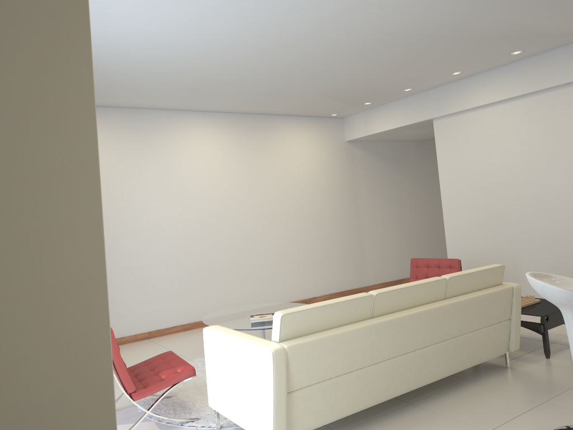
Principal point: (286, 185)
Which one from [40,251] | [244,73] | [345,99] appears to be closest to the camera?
[40,251]

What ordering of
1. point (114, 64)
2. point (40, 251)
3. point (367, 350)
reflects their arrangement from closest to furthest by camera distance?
point (40, 251) → point (367, 350) → point (114, 64)

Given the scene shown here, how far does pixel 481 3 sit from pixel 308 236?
4943mm

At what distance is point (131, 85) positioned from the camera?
5.85m

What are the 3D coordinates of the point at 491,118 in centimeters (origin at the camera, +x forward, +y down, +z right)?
(673, -91, 278)

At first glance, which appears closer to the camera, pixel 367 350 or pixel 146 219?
pixel 367 350

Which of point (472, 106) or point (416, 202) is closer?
point (472, 106)

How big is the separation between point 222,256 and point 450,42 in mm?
4343

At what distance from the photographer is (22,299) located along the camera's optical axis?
0.86 meters

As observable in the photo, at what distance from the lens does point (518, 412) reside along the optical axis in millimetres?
3447

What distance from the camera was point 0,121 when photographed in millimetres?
873

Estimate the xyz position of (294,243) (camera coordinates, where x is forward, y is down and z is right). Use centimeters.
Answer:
(822, 95, 13)

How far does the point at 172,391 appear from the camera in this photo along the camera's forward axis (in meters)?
4.50

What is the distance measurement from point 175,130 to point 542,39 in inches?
192

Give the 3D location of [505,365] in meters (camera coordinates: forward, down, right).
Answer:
(4.42, 1.61, 1.95)

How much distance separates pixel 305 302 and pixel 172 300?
7.55ft

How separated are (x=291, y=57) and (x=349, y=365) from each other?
3.33 m

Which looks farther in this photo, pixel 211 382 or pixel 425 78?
pixel 425 78

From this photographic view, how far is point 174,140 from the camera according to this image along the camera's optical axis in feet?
23.7

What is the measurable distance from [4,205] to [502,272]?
4.23 m

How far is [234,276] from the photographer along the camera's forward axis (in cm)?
756

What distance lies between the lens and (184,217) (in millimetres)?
7203

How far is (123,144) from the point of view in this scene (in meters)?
6.81
